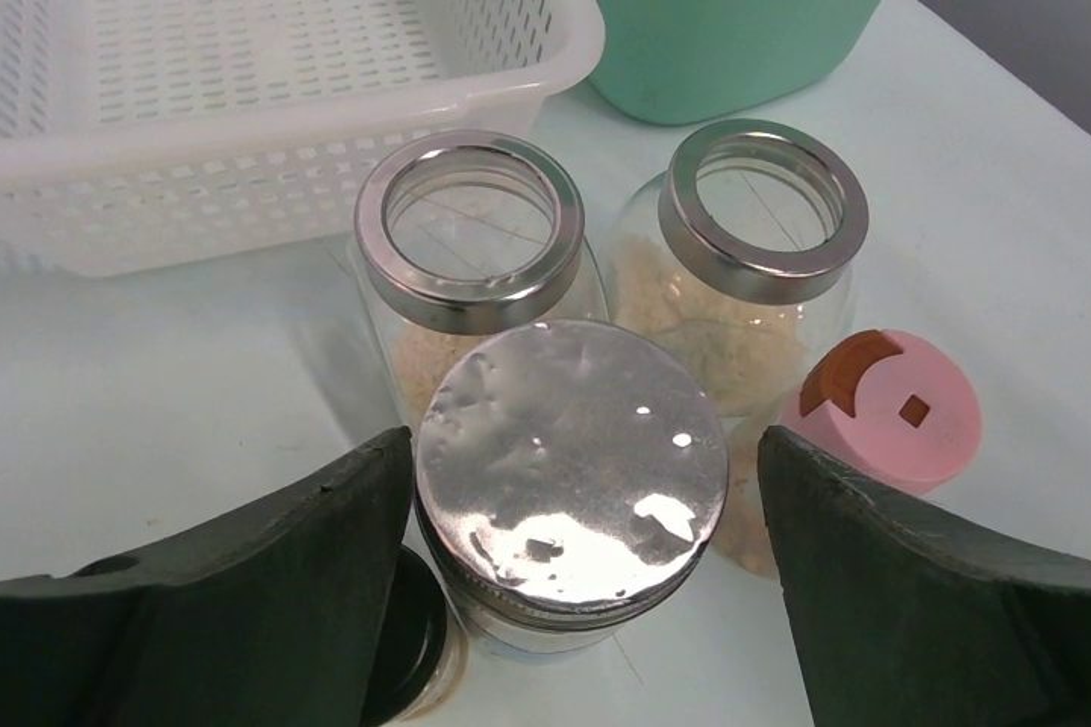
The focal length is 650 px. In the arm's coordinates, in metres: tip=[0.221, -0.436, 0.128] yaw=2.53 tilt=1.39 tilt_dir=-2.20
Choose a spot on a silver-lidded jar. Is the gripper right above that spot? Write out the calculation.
Silver-lidded jar: pixel (570, 502)
Spot straight below the gripper: (585, 447)
Error right in the picture ≈ -0.006 m
Error up in the picture ≈ -0.023 m
Picture right, in the arm's axes = (cos(yaw), sin(yaw)) = (cos(2.53), sin(2.53)) = (-0.819, 0.574)
Picture up, in the arm's axes = (-sin(yaw), cos(yaw)) = (-0.574, -0.819)
Move = error right · picture right + error up · picture up = -0.006 · (-0.819, 0.574) + (-0.023) · (-0.574, -0.819) = (0.018, 0.015) m
Goal = tip + move = (0.221, -0.436) + (0.018, 0.015) = (0.239, -0.421) m
Length of the move = √(0.018² + 0.015²) = 0.023 m
Lined up (within 0.02 m)? 0.023 ≥ 0.02, so no
